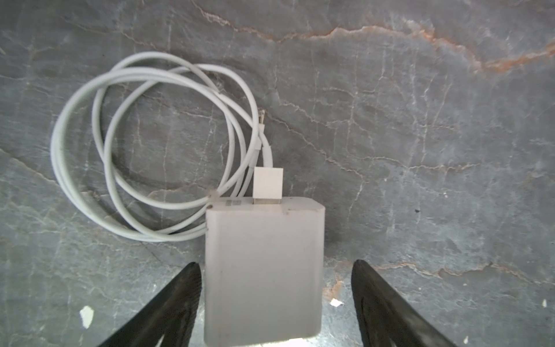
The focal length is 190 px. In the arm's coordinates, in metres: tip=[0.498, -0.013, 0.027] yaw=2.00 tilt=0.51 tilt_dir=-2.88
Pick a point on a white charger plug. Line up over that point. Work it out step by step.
White charger plug: pixel (264, 264)
Going straight down, the gripper lands at: (276, 276)
Offset right in the picture ~ -0.007 m
Offset up in the picture ~ 0.014 m
Picture right, in the arm's axes = (cos(yaw), sin(yaw)) = (cos(2.00), sin(2.00)) = (-0.416, 0.909)
Picture up, in the arm's axes = (-sin(yaw), cos(yaw)) = (-0.909, -0.416)
Move = offset right * picture right + offset up * picture up = -0.007 * (-0.416, 0.909) + 0.014 * (-0.909, -0.416) = (-0.010, -0.012) m
Goal = tip + move = (0.498, -0.013) + (-0.010, -0.012) = (0.488, -0.025) m
Length of the move = sqrt((-0.010)**2 + (-0.012)**2) = 0.016 m
Already lined up (within 0.02 m)? 0.016 < 0.02, so yes
